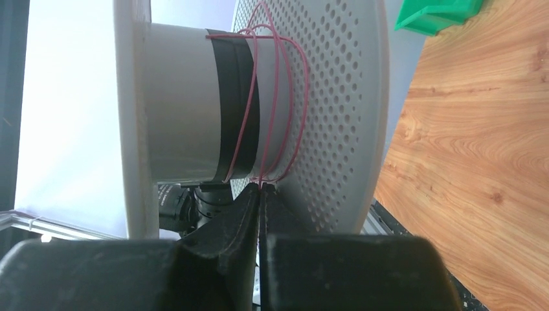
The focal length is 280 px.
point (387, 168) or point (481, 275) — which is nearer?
point (481, 275)

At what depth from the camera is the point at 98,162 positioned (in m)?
0.729

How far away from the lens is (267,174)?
145 mm

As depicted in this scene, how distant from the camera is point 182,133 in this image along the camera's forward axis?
0.116 meters

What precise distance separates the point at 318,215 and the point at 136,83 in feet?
0.254

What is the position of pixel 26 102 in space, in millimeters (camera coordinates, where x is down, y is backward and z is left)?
(-132, -698, 622)

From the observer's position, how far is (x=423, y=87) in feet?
1.874

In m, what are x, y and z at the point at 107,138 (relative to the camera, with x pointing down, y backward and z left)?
(-0.040, -0.717, 0.426)

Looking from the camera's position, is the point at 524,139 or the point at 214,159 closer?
the point at 214,159

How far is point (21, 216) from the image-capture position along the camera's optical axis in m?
0.751

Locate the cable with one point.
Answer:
[277, 97]

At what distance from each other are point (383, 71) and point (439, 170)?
0.442 meters

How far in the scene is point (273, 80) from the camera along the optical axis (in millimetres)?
126

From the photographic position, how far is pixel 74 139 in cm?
71.8

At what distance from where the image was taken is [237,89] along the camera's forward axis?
4.86 inches

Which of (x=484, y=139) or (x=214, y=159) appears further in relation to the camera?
(x=484, y=139)

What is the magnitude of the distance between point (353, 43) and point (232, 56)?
0.061 meters

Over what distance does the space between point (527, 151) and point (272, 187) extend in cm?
32.8
